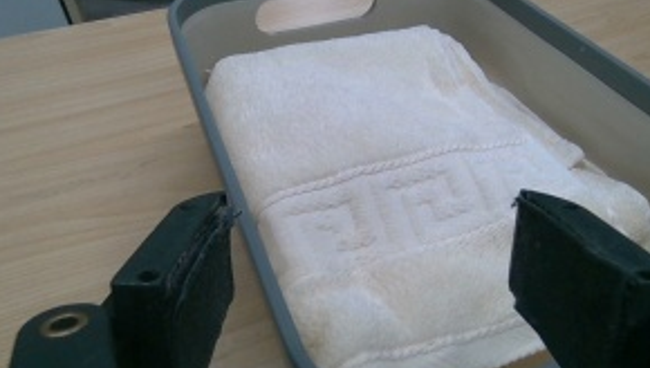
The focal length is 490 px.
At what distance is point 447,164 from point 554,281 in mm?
138

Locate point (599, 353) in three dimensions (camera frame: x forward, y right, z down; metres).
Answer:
(0.073, 0.042, 0.026)

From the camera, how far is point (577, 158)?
0.235 metres

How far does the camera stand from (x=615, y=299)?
2.76 inches

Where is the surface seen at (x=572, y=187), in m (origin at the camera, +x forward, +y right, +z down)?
(0.212, 0.108, 0.001)

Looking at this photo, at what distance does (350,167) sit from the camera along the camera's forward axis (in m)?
0.220

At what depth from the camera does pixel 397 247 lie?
0.633 feet

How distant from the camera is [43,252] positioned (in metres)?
0.258

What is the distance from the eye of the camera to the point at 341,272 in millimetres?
182

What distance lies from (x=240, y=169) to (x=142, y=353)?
154mm

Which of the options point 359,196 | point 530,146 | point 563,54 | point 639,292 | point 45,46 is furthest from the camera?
point 45,46

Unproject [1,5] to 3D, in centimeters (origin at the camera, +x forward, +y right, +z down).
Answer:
(115.1, -77.2, -42.5)

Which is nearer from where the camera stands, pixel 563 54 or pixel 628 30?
pixel 563 54

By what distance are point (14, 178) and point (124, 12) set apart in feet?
5.033

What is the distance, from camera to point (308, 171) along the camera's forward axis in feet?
0.708

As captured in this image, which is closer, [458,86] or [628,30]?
[458,86]

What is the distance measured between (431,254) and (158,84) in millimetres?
267

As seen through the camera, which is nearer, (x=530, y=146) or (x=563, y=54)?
(x=530, y=146)

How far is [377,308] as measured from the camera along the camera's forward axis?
0.560 ft

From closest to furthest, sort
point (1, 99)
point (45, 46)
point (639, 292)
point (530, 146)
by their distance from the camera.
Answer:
1. point (639, 292)
2. point (530, 146)
3. point (1, 99)
4. point (45, 46)

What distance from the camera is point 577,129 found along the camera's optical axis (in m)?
0.256

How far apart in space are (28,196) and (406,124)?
0.226 metres

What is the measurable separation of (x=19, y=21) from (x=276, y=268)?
4.331ft
